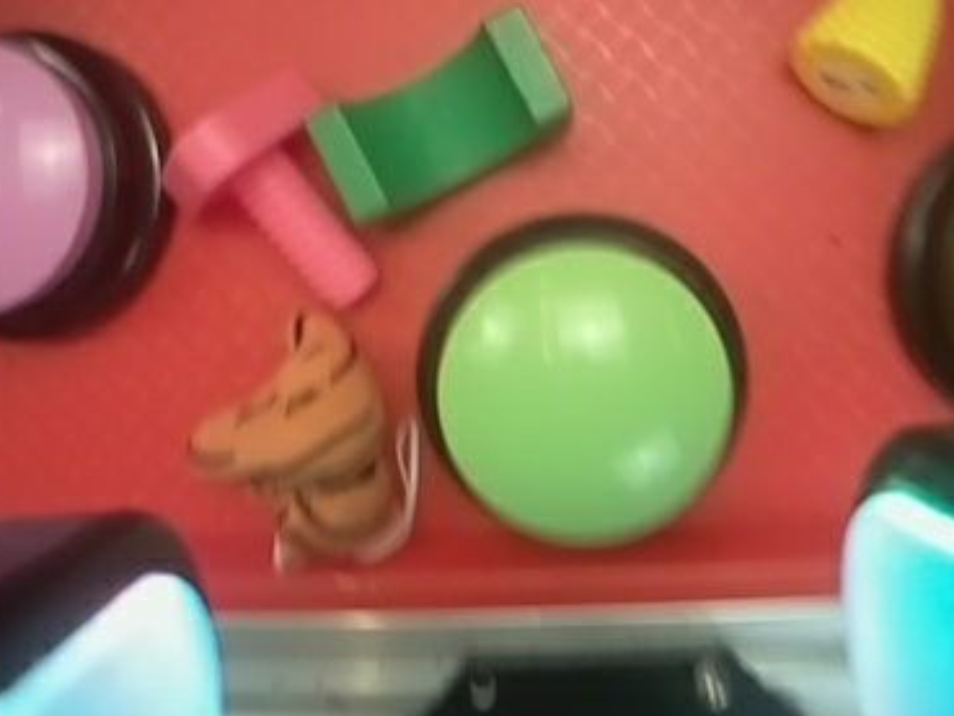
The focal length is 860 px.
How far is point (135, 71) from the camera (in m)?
0.233
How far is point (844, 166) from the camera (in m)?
0.226
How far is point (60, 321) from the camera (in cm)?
22.3
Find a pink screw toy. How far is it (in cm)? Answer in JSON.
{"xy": [228, 156], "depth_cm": 19.2}
